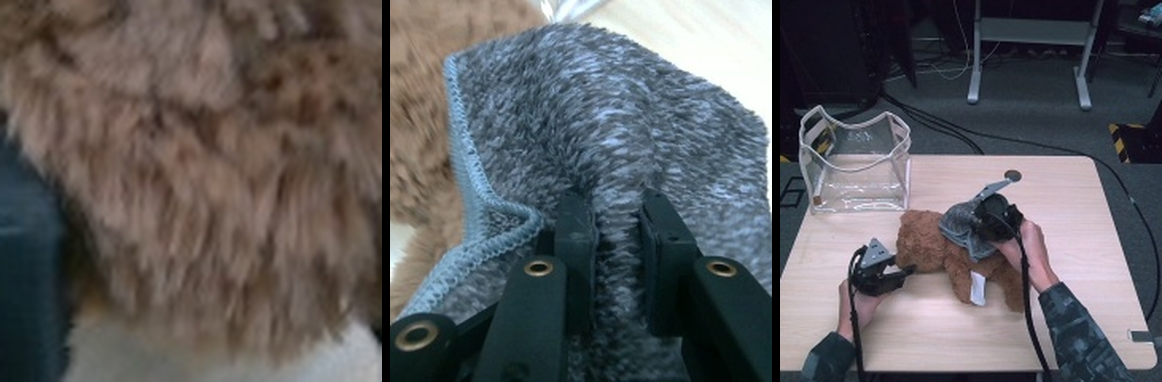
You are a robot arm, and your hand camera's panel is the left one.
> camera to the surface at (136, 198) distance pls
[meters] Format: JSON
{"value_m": 0.09}
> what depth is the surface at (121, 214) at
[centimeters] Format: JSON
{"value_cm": 9}
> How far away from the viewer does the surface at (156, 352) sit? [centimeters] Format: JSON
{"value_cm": 14}
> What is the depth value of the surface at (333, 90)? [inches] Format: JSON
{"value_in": 3}
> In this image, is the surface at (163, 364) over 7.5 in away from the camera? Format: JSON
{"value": false}
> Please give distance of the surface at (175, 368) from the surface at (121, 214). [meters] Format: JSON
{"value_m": 0.06}
